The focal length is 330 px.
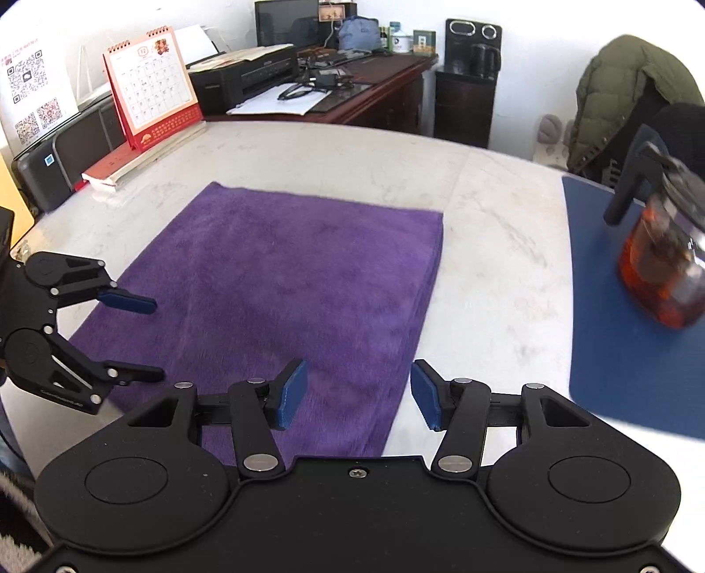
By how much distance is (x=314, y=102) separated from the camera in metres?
0.732

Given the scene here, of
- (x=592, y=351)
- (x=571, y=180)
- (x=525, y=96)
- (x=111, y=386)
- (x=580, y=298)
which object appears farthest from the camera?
(x=525, y=96)

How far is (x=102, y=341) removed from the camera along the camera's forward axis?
0.256 meters

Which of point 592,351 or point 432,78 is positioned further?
point 432,78

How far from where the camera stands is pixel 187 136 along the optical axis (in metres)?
0.588

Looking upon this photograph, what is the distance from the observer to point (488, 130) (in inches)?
57.33

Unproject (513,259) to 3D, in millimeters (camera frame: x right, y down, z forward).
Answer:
(156, -34, 306)

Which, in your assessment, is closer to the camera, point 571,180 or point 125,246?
point 125,246

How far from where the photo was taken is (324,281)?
0.292m

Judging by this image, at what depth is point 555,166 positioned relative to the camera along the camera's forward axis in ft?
5.096

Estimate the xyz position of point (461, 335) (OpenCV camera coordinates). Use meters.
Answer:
(0.082, 0.033, 0.252)

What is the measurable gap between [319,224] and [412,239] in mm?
100

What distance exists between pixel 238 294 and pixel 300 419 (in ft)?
0.439

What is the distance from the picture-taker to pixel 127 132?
50.1cm

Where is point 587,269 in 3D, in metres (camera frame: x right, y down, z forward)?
(0.244, -0.025, 0.289)

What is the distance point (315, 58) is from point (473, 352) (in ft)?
4.595

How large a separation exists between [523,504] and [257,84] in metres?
1.060

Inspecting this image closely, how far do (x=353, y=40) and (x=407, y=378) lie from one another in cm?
177.6

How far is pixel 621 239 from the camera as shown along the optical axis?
1.050ft

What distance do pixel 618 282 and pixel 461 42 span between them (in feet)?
5.482

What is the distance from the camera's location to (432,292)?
0.277m

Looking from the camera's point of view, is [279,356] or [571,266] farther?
[571,266]

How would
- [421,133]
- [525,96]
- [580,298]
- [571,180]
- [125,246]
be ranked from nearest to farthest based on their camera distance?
[580,298] → [125,246] → [571,180] → [525,96] → [421,133]
